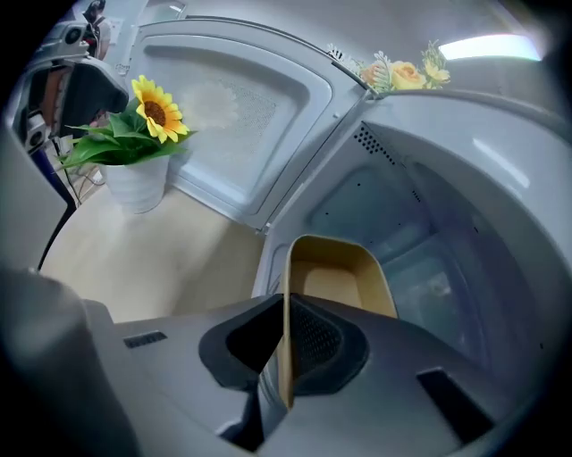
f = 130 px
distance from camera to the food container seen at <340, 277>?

The camera is 150 millimeters from the food container seen at <340, 277>.

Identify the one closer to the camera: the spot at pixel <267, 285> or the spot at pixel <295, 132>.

The spot at pixel <295, 132> is closer.

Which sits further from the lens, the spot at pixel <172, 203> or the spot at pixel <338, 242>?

the spot at pixel <172, 203>

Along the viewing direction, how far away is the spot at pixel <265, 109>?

It's roughly 117 millimeters from the lens.

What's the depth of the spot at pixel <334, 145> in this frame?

It's 122 millimeters away.

